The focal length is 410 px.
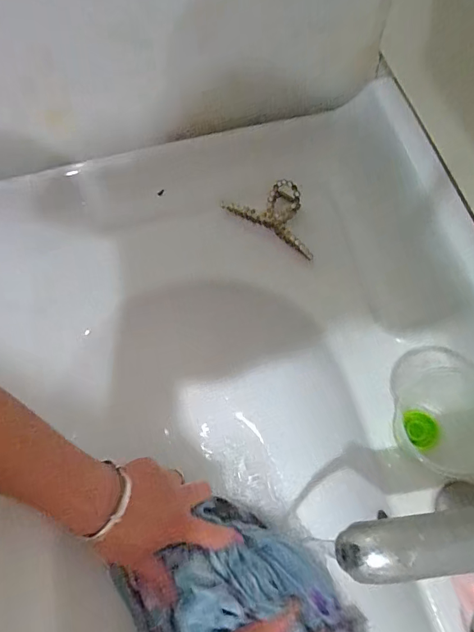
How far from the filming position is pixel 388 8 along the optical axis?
0.382 m

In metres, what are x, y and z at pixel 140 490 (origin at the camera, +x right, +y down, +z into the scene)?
(-0.088, 0.159, 0.376)

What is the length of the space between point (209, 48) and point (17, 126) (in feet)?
0.653

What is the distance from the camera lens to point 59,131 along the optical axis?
418 millimetres

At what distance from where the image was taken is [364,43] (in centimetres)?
41.0

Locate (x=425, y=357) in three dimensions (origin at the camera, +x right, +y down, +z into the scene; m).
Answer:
(0.169, 0.037, 0.370)

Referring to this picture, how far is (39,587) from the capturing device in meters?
0.393

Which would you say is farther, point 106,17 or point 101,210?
point 101,210

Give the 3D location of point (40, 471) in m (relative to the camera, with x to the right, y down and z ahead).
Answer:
(-0.149, 0.117, 0.312)

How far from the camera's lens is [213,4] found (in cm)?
35.4

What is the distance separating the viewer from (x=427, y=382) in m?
0.366

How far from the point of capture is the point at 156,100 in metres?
0.412

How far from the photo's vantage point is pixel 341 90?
458 mm

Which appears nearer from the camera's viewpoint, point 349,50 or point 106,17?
point 106,17

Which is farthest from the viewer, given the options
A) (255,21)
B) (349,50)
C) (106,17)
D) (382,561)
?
(349,50)

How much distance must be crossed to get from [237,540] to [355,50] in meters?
0.497

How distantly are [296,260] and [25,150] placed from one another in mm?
301

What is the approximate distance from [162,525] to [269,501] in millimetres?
132

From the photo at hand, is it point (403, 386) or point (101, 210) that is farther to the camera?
point (101, 210)

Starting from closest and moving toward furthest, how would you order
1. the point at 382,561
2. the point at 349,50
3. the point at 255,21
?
the point at 382,561 < the point at 255,21 < the point at 349,50

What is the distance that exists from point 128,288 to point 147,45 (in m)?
0.226

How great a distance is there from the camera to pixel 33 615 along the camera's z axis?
0.385m
